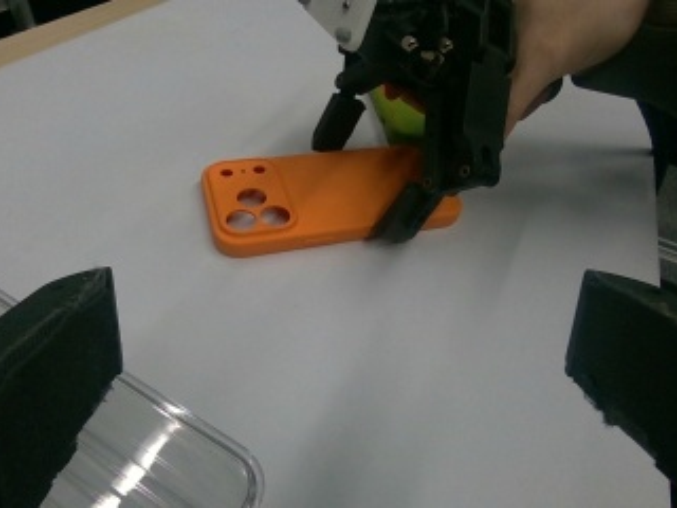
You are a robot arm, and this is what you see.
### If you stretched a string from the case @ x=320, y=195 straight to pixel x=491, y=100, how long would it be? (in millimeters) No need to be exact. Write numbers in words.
One hundred six millimetres

